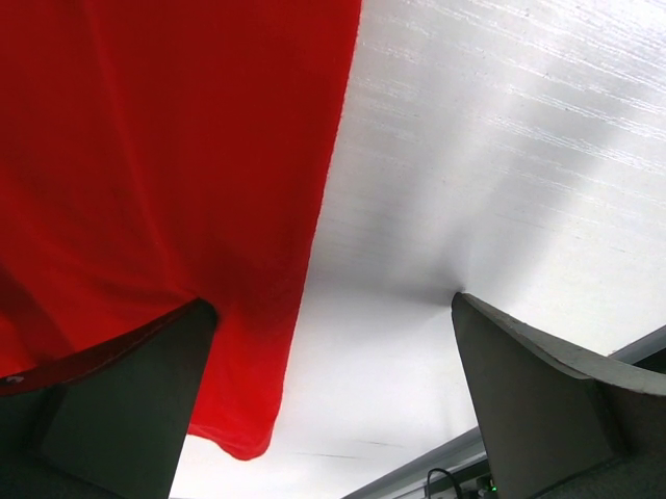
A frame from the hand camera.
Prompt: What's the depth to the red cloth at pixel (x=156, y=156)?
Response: about 9.3 centimetres

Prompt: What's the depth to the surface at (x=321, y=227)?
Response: about 11.8 centimetres

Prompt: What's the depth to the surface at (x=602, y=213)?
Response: about 11.2 centimetres

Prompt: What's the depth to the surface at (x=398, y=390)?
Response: about 20.8 centimetres

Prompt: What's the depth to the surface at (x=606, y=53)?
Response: about 7.8 centimetres

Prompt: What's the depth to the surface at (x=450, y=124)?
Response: about 9.1 centimetres

